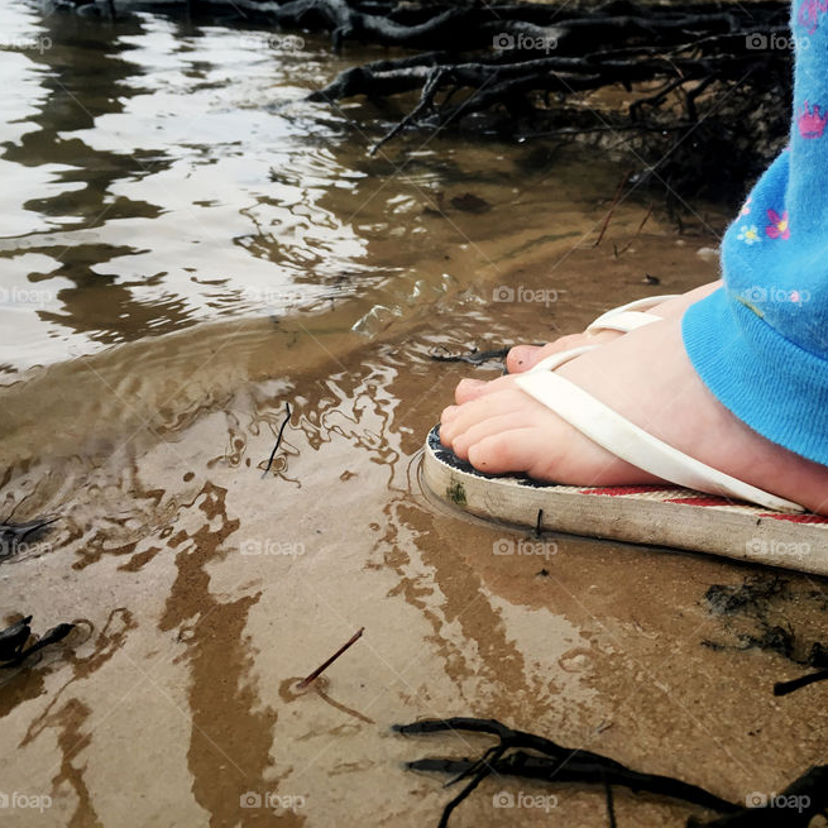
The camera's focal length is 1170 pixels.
What depth does the camera see the flip flop strap at (636, 440) at in m? Tell me briefly. Around 0.365m.
Estimate the distance from the camera to the white flip flop at (745, 511). Answer in m. Tell me briefly. Maybe 0.350m.
Could you estimate how far point (759, 614) is from the camera in m? Tell me briefly. About 0.334m from the camera.
